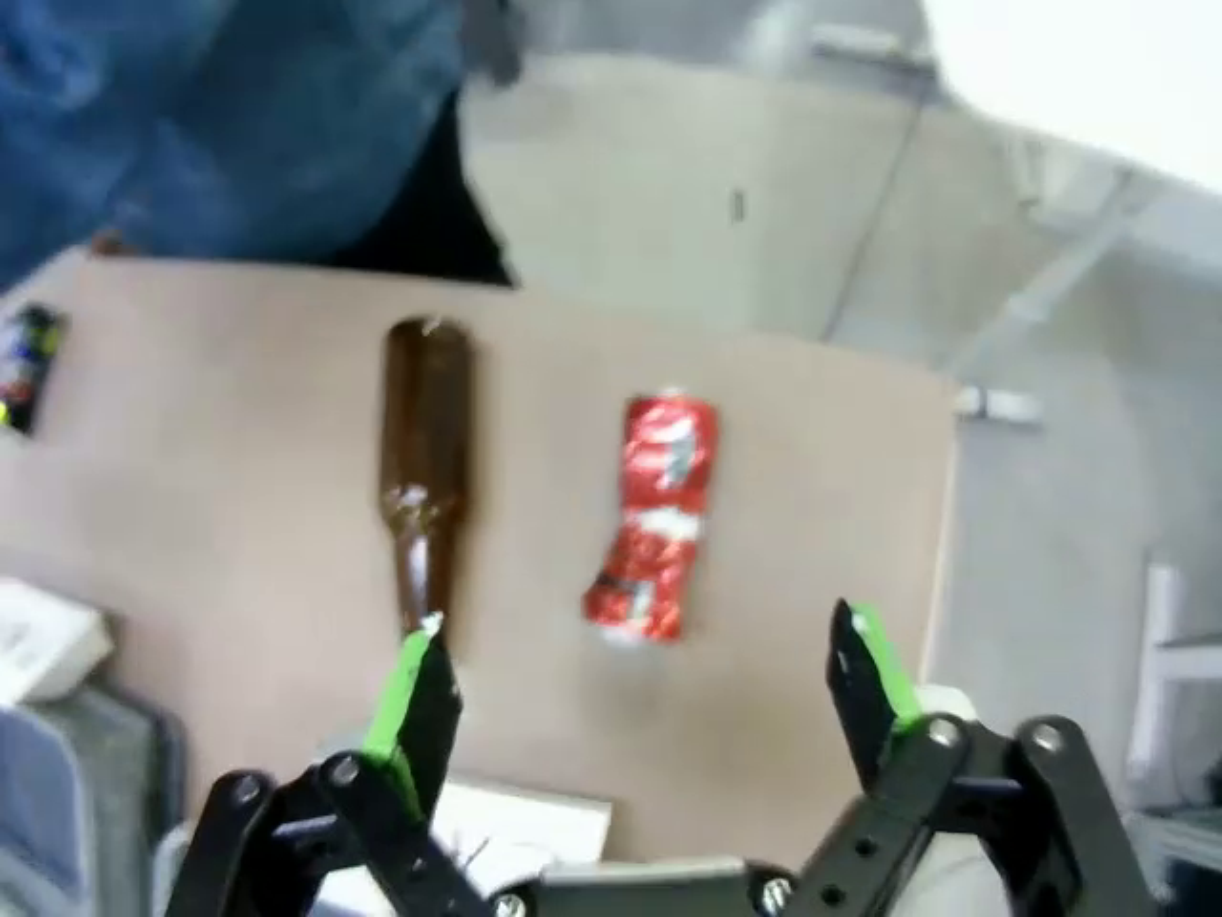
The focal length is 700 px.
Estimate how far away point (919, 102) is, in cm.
142.8
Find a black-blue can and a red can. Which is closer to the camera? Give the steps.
Black-blue can: pixel (27, 369), depth ≈ 40.8 cm
Red can: pixel (652, 514), depth ≈ 34.3 cm
Depths: 34.3 < 40.8
Answer: red can
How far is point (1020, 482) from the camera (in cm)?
123.8
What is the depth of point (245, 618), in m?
0.39
